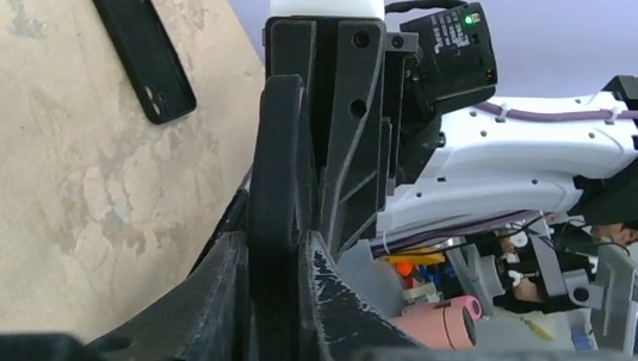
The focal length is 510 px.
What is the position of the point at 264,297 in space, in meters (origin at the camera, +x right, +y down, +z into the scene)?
(-0.013, 0.028, 0.126)

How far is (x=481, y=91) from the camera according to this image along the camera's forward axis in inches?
13.30

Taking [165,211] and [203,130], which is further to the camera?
[203,130]

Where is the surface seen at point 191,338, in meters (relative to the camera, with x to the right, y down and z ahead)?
(-0.018, 0.023, 0.074)

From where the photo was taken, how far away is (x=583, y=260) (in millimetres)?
882

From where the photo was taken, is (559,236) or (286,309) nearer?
(286,309)

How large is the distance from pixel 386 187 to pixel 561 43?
1.729 ft

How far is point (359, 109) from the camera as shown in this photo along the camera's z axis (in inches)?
9.36

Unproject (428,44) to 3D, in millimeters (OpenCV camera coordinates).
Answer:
(68, -85, 318)

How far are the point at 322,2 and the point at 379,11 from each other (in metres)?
0.029

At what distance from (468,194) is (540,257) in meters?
0.457

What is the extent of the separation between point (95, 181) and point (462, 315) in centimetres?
56.5

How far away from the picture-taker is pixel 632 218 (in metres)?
0.480

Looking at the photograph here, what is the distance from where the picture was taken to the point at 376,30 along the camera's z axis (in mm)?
236

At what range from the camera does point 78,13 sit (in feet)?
1.410

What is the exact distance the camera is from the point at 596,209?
0.473 m

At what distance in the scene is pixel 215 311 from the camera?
87 millimetres

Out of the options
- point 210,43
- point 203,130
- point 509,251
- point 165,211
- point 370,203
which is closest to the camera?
point 370,203

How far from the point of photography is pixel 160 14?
541mm

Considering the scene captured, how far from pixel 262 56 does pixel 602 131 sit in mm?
474

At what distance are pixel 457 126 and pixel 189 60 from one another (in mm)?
315

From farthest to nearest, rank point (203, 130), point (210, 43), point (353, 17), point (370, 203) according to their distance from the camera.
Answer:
1. point (210, 43)
2. point (203, 130)
3. point (370, 203)
4. point (353, 17)
